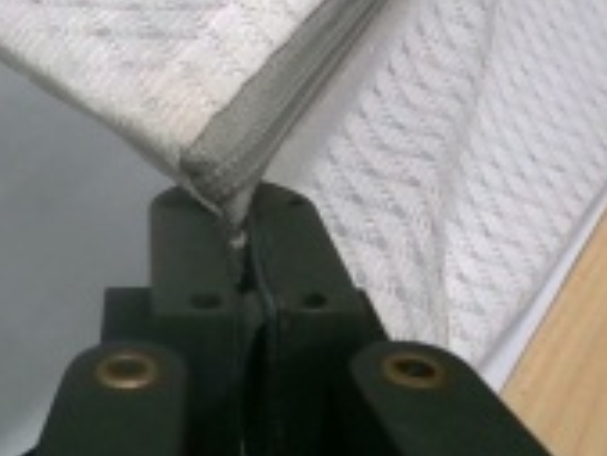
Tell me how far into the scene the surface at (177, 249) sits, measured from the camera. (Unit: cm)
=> 9.6 cm
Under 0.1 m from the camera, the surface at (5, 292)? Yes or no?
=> no
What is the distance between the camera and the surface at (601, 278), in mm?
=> 239 mm
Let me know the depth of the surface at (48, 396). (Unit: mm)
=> 146 mm
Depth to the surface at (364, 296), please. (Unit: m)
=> 0.090 m
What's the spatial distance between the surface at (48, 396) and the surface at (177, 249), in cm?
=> 6.8 cm
